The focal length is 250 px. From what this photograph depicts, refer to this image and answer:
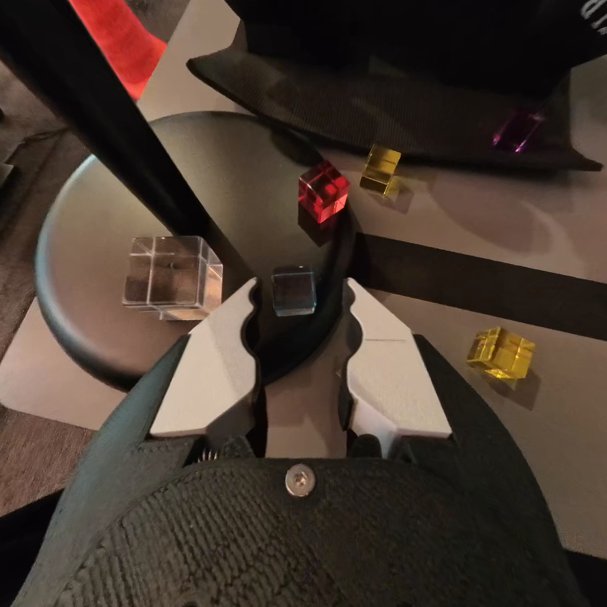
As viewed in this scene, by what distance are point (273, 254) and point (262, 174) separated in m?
0.068

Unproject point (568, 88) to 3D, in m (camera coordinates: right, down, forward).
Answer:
(0.263, -0.213, 0.252)

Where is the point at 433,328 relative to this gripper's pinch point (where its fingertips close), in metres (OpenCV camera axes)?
(0.100, 0.033, 0.043)

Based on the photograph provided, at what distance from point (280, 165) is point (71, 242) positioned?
0.161 m

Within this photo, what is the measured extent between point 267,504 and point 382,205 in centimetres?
23.0

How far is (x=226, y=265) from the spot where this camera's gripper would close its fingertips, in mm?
58

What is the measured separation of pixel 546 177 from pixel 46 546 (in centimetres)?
36.2

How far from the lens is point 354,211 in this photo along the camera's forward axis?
0.734 ft

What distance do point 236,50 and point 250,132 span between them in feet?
0.439

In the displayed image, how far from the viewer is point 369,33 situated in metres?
0.242

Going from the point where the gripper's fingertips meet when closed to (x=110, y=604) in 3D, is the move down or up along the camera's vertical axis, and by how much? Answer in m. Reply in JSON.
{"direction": "down", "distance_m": 0.057}

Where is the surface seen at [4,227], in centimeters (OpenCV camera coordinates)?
(-118.2, -30.0, 100.8)

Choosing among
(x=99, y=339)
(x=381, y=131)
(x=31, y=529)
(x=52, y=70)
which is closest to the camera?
(x=52, y=70)

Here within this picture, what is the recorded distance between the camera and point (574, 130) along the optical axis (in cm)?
24.7

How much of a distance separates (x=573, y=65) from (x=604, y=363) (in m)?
0.229

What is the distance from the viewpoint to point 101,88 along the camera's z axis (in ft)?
0.302

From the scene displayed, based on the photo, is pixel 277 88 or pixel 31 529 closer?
pixel 277 88

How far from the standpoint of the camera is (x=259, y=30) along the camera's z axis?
0.250m

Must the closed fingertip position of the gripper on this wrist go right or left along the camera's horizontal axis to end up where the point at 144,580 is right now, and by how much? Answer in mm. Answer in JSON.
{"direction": "left", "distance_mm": 24}

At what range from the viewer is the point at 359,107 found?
0.240m

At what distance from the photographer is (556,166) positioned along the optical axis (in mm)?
212

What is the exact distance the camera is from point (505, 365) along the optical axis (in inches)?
6.70

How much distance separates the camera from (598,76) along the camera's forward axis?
0.872 ft

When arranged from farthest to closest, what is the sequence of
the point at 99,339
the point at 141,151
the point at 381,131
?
the point at 381,131 → the point at 99,339 → the point at 141,151

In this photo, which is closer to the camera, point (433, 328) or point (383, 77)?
point (433, 328)

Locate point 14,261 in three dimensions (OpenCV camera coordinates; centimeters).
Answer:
(-109.8, -15.9, 96.9)

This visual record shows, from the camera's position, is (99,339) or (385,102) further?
(385,102)
